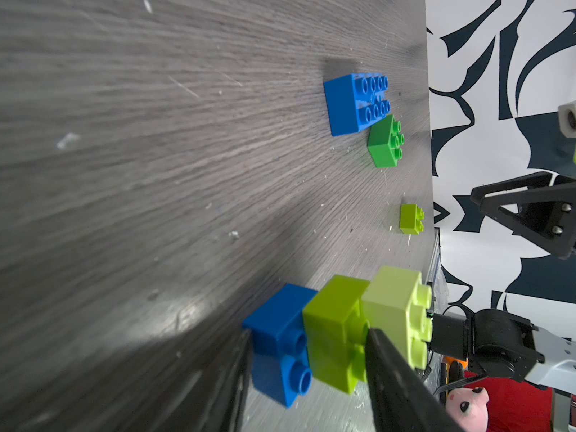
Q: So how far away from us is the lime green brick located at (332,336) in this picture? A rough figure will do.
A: about 83mm
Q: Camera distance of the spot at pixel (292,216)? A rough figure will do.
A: about 111mm
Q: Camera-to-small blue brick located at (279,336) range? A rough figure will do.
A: about 80mm
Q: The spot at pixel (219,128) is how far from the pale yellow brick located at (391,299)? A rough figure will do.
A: about 82mm
